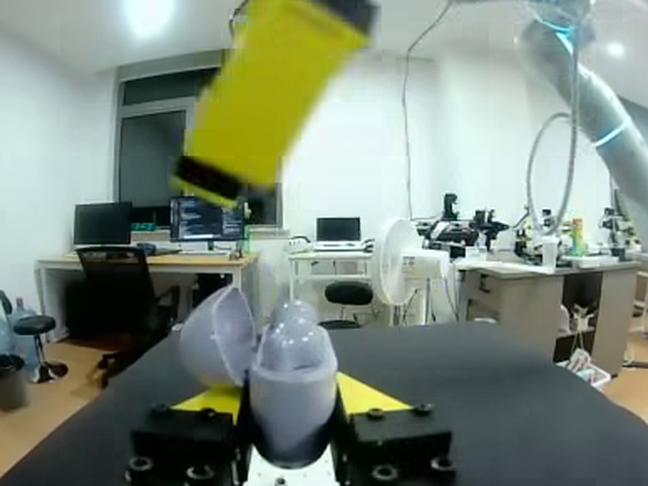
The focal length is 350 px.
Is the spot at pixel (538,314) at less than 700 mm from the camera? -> no
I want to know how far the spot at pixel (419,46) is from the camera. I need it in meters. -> 2.73 m
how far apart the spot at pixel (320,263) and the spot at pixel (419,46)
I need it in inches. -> 83 in
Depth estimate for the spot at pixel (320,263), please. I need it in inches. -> 99 in
